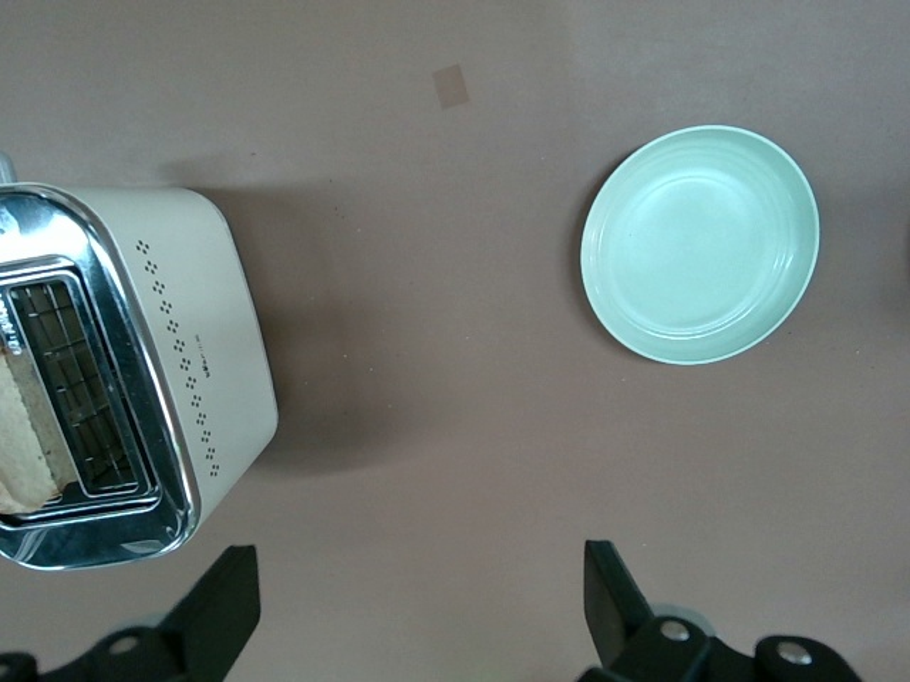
If you counted objects on each side of the photo's vertical midline, which side's count, right or left, would leave out the toaster?
Right

If every pixel's x were replaced by width minus x, which side would the toaster land on, left or right?
Right

